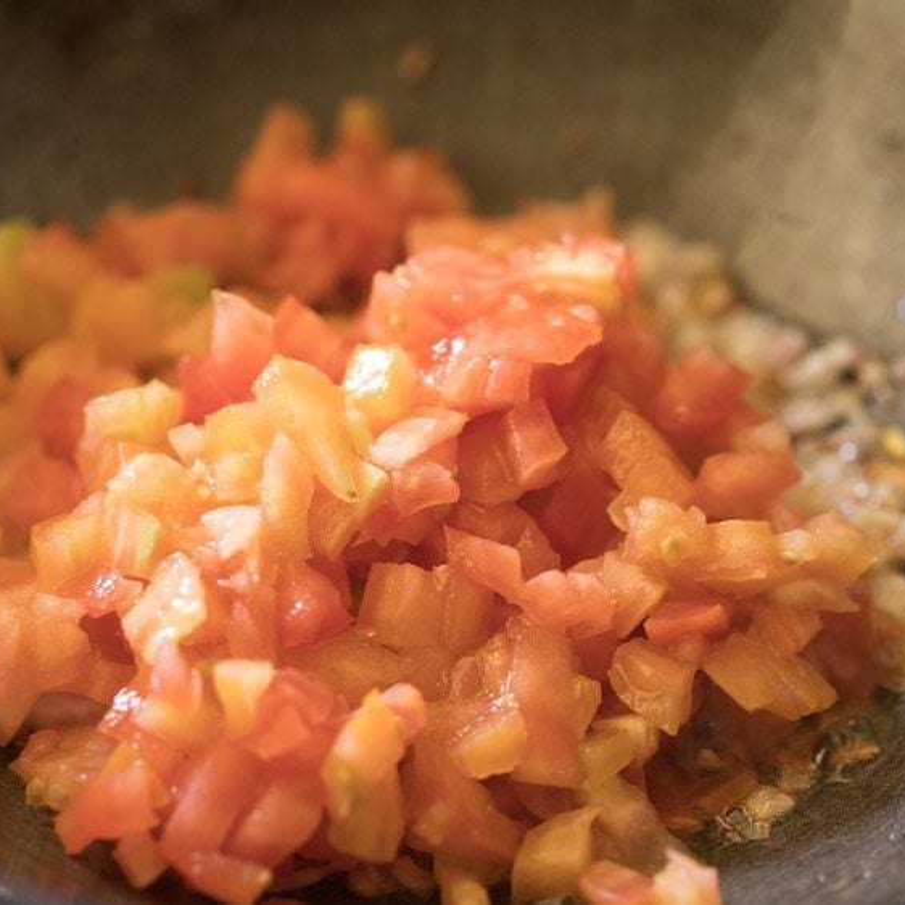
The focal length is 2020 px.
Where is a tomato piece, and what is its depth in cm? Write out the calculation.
Location: (367, 781)
Edges: (361, 859), (374, 691)
Span in the image = sqrt((374 - 361)^2 + (859 - 691)^2) = 169 px
Physical span: about 1.7 cm
Depth = focal length * physical span / span in the image = 2020 * 1.7 / 169 = 20.3 cm
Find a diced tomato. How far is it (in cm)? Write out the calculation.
Location: (549, 706)
Edges: (540, 627), (561, 786)
Span in the image = sqrt((561 - 540)^2 + (786 - 627)^2) = 160 px
Physical span: about 1.8 cm
Depth = focal length * physical span / span in the image = 2020 * 1.8 / 160 = 22.7 cm
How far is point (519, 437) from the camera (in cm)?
23.5
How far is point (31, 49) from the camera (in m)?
0.290
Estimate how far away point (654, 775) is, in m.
0.233
